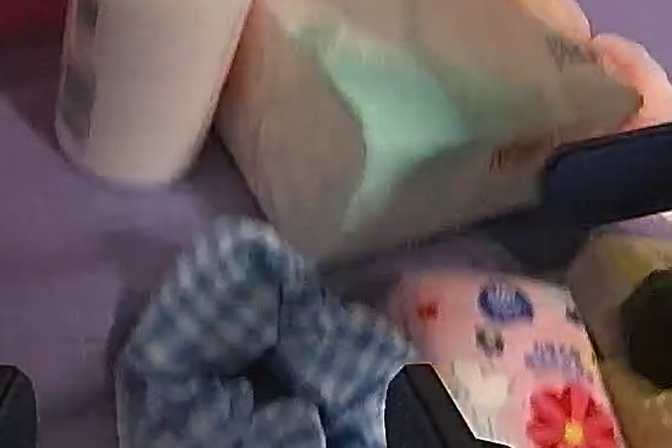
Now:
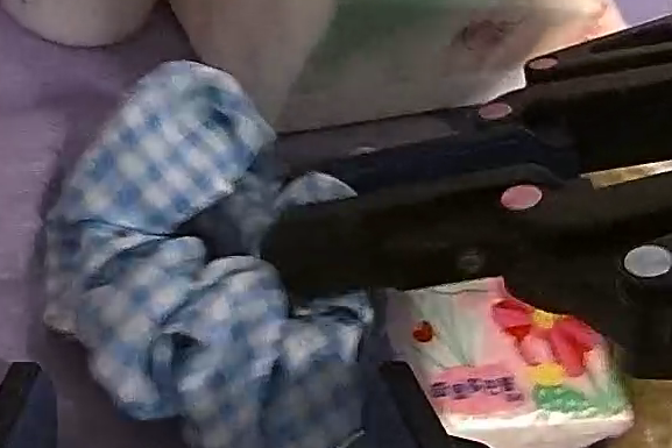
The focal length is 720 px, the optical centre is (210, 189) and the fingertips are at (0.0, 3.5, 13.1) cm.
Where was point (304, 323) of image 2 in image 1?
out of view
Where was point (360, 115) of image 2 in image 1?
[403, 239]
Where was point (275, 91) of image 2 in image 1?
[320, 226]
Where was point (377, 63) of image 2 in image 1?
[416, 193]
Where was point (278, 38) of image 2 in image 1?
[320, 178]
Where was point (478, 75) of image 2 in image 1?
[515, 189]
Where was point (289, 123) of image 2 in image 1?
[332, 261]
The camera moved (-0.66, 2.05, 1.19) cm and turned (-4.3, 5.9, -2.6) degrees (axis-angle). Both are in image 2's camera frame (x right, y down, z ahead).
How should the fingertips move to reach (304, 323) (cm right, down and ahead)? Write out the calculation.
Same point in image 1: out of view, so can't triangulate
Depth ≈ 12.1 cm
Right of the camera = (x − centre x) × depth ÷ focal length = (304 − 210) × 12.1 ÷ 720 = 1.6 cm
Down from the camera = (y − centre y) × depth ÷ focal length = (323 − 189) × 12.1 ÷ 720 = 2.3 cm
Offset = (right, down, depth) − fingertips = (1.6, 2.3, 12.1) − (0.0, 3.5, 13.1) = (1.6, -1.2, -1.0) cm
Between the fingers? maybe
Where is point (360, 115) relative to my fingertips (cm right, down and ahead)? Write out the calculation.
Same point in image 1: (403, 239)
Lens distortion: small
With the camera's turn undone = (403, 239) rotated by (4.3, -5.9, 2.6) degrees = (324, 191)
Disparity in y = 191 − 115 = 76 px
Pixels from centre = 191 − 189 = 2 px
Depth = (focal length × move down − pixels from centre × move ahead) ÷ disparity = (720 × 2.05 − 2 × 1.19) ÷ 76 = (1476 − 2.38) ÷ 76 = 1473.62 ÷ 76 = 19.4 cm
Right of the camera = (x − centre x) × depth ÷ focal length = (360 − 210) × 19.4 ÷ 720 = 4.0 cm
Down from the camera = (y − centre y) × depth ÷ focal length = (115 − 189) × 19.4 ÷ 720 = -2.0 cm
Offset = (right, down, depth) − fingertips = (4.0, -2.0, 19.4) − (0.0, 3.5, 13.1) = (4.0, -5.5, 6.3) cm
Between the fingers? no
